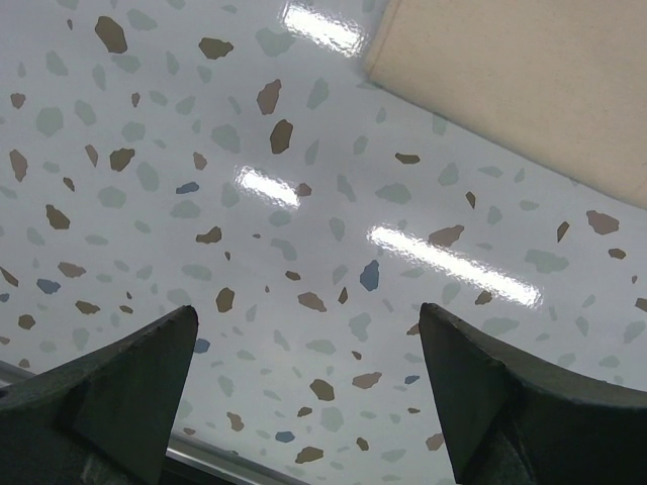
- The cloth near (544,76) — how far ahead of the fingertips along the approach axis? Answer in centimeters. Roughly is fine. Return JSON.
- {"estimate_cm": 12}
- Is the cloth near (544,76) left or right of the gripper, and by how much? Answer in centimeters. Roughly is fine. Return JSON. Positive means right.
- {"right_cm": 12}
